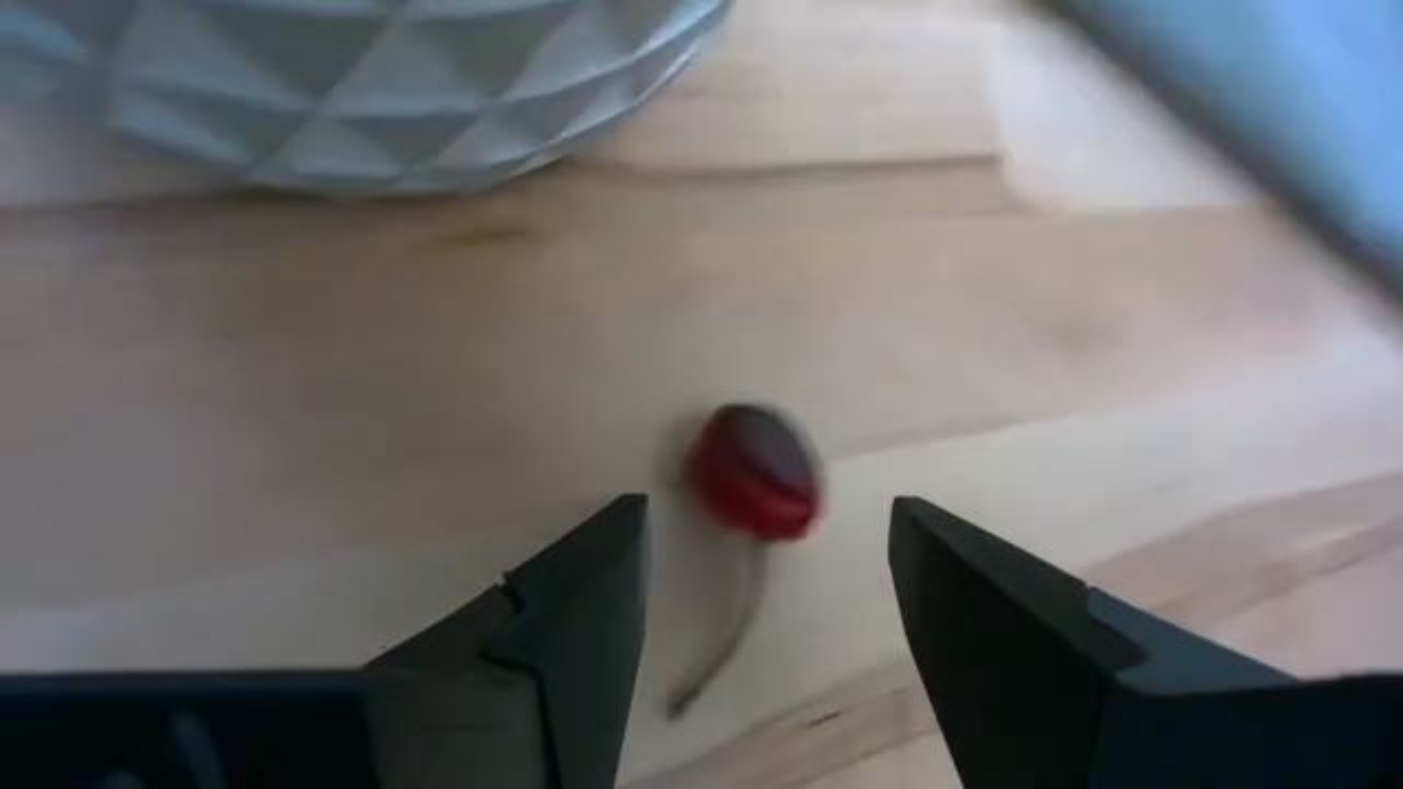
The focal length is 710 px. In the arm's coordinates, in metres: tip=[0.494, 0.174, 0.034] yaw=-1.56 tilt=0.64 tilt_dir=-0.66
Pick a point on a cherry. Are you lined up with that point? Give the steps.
Cherry: at (759, 472)
Going straight down, the gripper lands at: (768, 524)
Offset right in the picture: about -0.002 m
Offset up in the picture: about 0.008 m
Picture right, in the arm's axes = (cos(yaw), sin(yaw)) = (cos(-1.56), sin(-1.56)) = (0.011, -1.000)
Picture up, in the arm's axes = (-sin(yaw), cos(yaw)) = (1.000, 0.011)
Move = offset right * picture right + offset up * picture up = -0.002 * (0.011, -1.000) + 0.008 * (1.000, 0.011) = (0.008, 0.002) m
Target = tip + move = (0.494, 0.174) + (0.008, 0.002) = (0.502, 0.176) m
Length of the move = sqrt(0.008^2 + 0.002^2) = 0.008 m
Lined up (within 0.02 m)? 0.008 < 0.02, so yes
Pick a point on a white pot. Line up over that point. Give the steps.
White pot: at (371, 88)
Going straight down, the gripper lands at: (768, 524)
Offset right in the picture: about -0.059 m
Offset up in the picture: about 0.044 m
Picture right, in the arm's axes = (cos(yaw), sin(yaw)) = (cos(-1.56), sin(-1.56)) = (0.011, -1.000)
Picture up, in the arm's axes = (-sin(yaw), cos(yaw)) = (1.000, 0.011)
Move = offset right * picture right + offset up * picture up = -0.059 * (0.011, -1.000) + 0.044 * (1.000, 0.011) = (0.043, 0.059) m
Target = tip + move = (0.494, 0.174) + (0.043, 0.059) = (0.537, 0.233) m
Length of the move = sqrt(0.043^2 + 0.059^2) = 0.073 m
Already lined up (within 0.02 m)? 0.073 >= 0.02, so no
